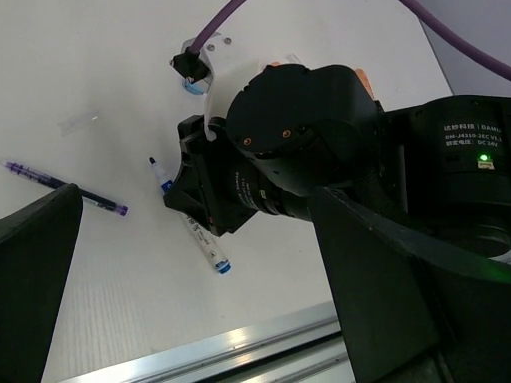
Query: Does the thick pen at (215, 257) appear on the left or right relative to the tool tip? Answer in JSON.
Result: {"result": "right"}
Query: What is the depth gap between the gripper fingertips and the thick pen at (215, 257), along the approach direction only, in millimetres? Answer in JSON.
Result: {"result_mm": 92}
